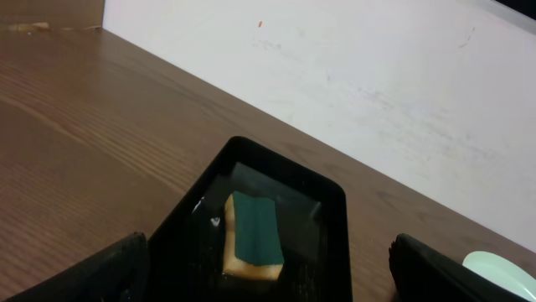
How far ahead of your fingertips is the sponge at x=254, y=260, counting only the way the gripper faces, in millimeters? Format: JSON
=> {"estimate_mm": 110}
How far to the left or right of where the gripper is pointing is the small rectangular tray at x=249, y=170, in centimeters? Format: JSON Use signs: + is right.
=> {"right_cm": -3.1}
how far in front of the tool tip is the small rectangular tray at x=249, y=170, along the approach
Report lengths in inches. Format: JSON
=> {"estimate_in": 11.3}
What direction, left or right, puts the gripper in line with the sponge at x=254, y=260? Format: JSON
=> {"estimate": "left"}
